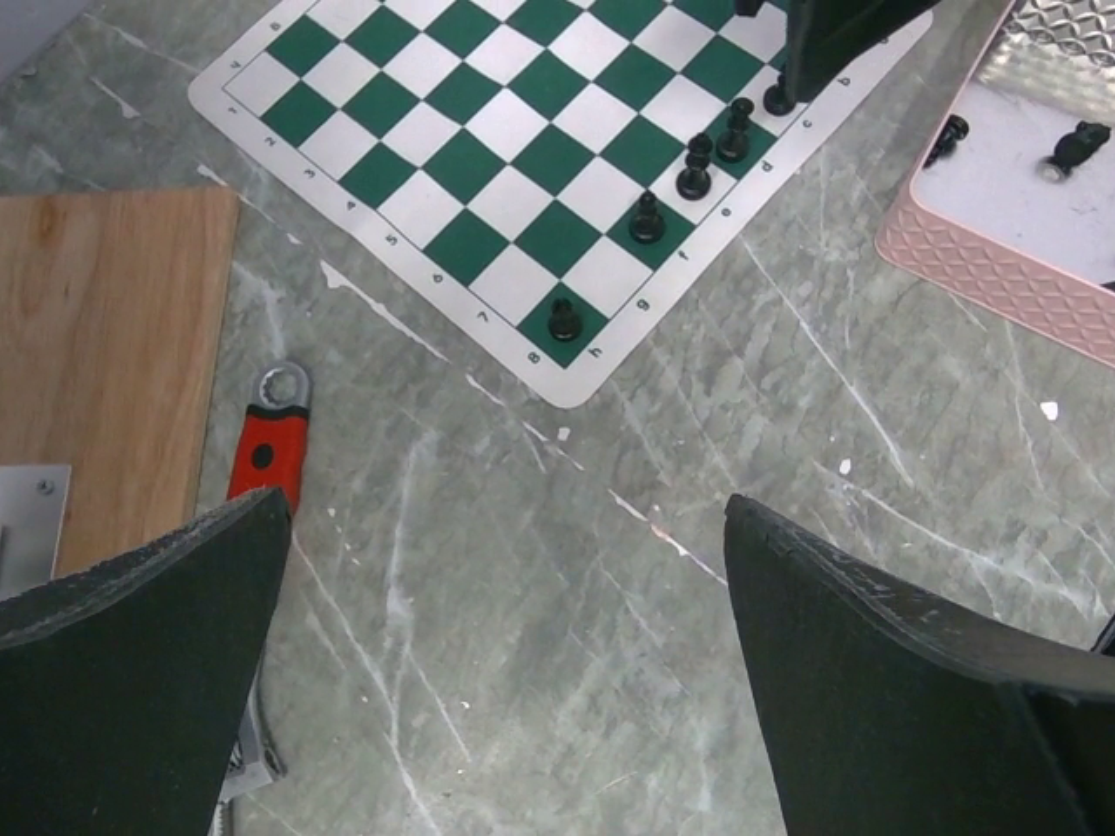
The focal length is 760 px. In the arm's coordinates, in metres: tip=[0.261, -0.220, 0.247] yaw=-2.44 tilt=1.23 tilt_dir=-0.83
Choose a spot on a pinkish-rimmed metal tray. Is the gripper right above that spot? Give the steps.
Pinkish-rimmed metal tray: at (1046, 227)
Where the gripper would land: (567, 616)
Offset right in the picture: about 0.257 m
Offset up in the picture: about 0.202 m
Picture right, in the arm's axes = (cos(yaw), sin(yaw)) = (cos(-2.44), sin(-2.44)) = (-0.764, -0.645)
Picture up, in the arm's axes = (-sin(yaw), cos(yaw)) = (0.645, -0.764)
Move = offset right * picture right + offset up * picture up = 0.257 * (-0.764, -0.645) + 0.202 * (0.645, -0.764) = (-0.066, -0.320) m
Target = tip + move = (0.261, -0.220) + (-0.066, -0.320) = (0.195, -0.540) m
Length of the move = sqrt((-0.066)^2 + (-0.320)^2) = 0.327 m
Lined up (within 0.02 m)? 0.327 >= 0.02, so no
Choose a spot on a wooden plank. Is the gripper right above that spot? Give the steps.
Wooden plank: at (35, 343)
Where the gripper would land: (567, 616)
Offset right in the picture: about -0.304 m
Offset up in the picture: about 0.147 m
Picture right, in the arm's axes = (cos(yaw), sin(yaw)) = (cos(-2.44), sin(-2.44)) = (-0.764, -0.645)
Picture up, in the arm's axes = (-sin(yaw), cos(yaw)) = (0.645, -0.764)
Move = offset right * picture right + offset up * picture up = -0.304 * (-0.764, -0.645) + 0.147 * (0.645, -0.764) = (0.327, 0.084) m
Target = tip + move = (0.261, -0.220) + (0.327, 0.084) = (0.588, -0.136) m
Length of the move = sqrt(0.327^2 + 0.084^2) = 0.338 m
Lined up (within 0.02 m)? 0.338 >= 0.02, so no
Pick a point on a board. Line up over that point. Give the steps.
Board: at (473, 122)
Where the gripper would land: (567, 616)
Offset right in the picture: about -0.057 m
Offset up in the picture: about 0.288 m
Picture right, in the arm's axes = (cos(yaw), sin(yaw)) = (cos(-2.44), sin(-2.44)) = (-0.764, -0.645)
Picture up, in the arm's axes = (-sin(yaw), cos(yaw)) = (0.645, -0.764)
Move = offset right * picture right + offset up * picture up = -0.057 * (-0.764, -0.645) + 0.288 * (0.645, -0.764) = (0.229, -0.183) m
Target = tip + move = (0.261, -0.220) + (0.229, -0.183) = (0.490, -0.403) m
Length of the move = sqrt(0.229^2 + (-0.183)^2) = 0.293 m
Lined up to begin with (within 0.02 m)? 0.293 >= 0.02, so no
